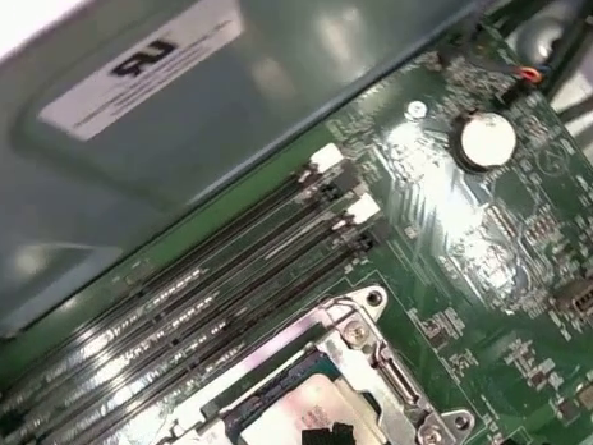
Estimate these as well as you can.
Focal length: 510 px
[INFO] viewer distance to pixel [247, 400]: 17.4 cm
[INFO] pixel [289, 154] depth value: 18.2 cm
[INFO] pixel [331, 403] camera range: 17.1 cm
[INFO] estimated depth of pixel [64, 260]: 14.2 cm
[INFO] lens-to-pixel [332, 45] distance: 12.1 cm
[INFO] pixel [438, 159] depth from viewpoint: 18.7 cm
